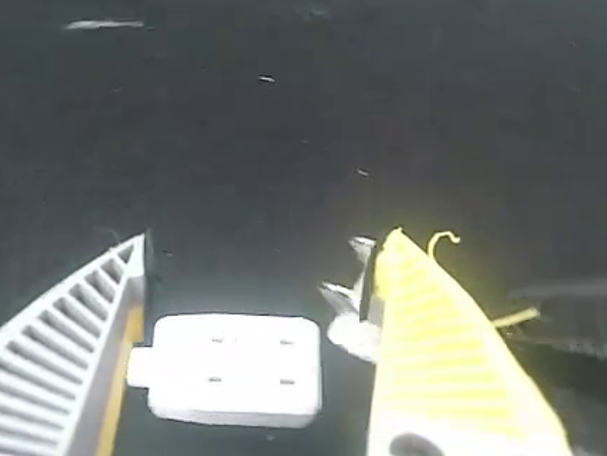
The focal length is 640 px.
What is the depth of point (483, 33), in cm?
34.7
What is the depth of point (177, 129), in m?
0.284
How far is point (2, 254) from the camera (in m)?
0.238
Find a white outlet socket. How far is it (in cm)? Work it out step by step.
Location: (228, 364)
Edges: (223, 425), (227, 313)
Size in pixels = √((227 − 223)² + (425 − 313)²) = 112 px
Actual size ≈ 3.2 cm
Depth = focal length × actual size ÷ size in pixels = 640 × 3.2 ÷ 112 = 18.3 cm
